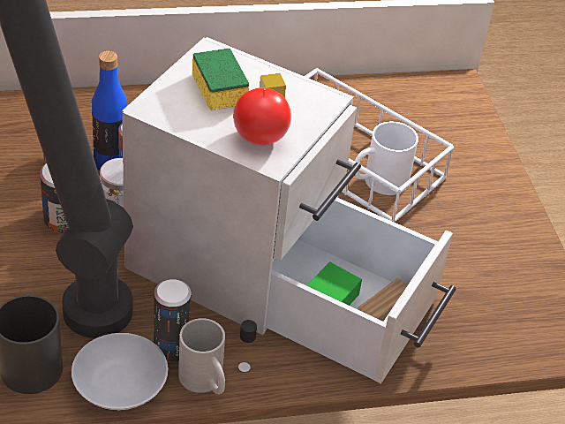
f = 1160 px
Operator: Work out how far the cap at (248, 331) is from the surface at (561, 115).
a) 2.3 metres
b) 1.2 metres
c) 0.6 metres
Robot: a
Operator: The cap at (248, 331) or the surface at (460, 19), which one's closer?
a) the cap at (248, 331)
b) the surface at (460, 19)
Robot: a
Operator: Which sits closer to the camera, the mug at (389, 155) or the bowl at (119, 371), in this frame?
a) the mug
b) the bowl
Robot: b
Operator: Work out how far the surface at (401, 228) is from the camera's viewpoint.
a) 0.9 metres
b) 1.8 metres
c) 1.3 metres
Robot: b
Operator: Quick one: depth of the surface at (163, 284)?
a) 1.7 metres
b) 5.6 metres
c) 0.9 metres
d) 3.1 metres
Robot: a
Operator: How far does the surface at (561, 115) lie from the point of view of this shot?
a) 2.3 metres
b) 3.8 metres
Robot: b
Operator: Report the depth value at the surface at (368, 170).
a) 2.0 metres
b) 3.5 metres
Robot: a
